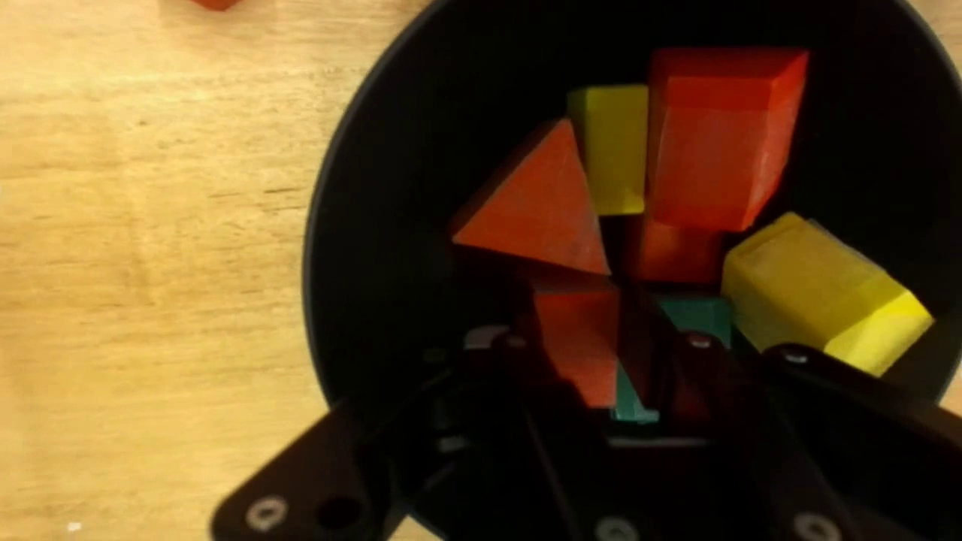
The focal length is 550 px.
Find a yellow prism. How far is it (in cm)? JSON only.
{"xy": [812, 285], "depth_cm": 14.3}
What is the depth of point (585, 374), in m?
0.164
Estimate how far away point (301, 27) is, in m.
0.178
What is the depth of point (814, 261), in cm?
14.8
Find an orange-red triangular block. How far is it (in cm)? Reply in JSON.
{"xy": [537, 207], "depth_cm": 15.2}
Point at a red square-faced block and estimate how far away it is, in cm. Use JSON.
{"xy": [582, 339], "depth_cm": 16.0}
